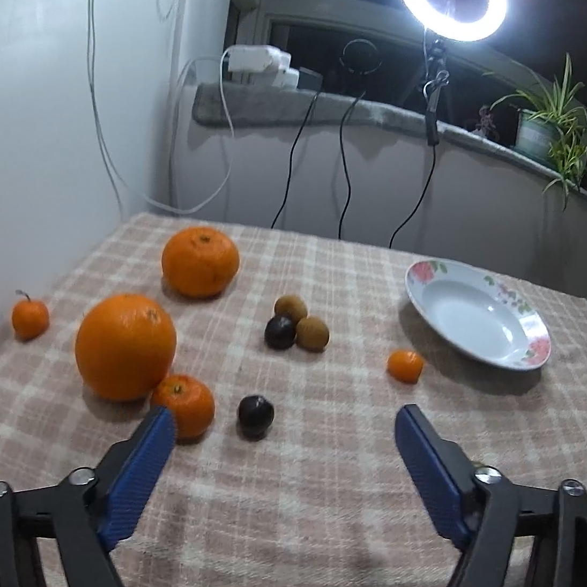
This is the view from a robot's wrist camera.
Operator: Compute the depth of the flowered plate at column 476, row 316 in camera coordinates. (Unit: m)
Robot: Its depth is about 0.323 metres.
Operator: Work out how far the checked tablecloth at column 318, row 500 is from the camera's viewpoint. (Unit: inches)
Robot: Looks like 6.4 inches.
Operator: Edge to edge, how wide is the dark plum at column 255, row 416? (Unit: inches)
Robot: Maybe 0.9 inches.
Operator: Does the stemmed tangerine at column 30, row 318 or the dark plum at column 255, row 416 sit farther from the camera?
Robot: The more distant is the stemmed tangerine.
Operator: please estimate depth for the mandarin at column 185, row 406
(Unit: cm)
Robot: The mandarin at column 185, row 406 sits about 17.4 centimetres away.
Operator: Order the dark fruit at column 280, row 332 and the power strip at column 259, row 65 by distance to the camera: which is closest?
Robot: Pretty sure it's the dark fruit.
